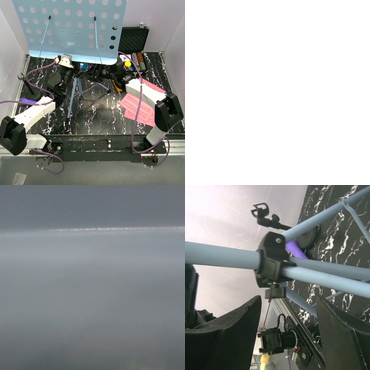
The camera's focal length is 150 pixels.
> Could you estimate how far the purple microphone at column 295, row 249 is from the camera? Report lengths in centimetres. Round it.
56
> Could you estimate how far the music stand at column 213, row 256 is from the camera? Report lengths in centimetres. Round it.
14
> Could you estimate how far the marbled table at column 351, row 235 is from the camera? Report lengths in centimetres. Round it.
37
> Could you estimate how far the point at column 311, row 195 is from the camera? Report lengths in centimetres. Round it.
55
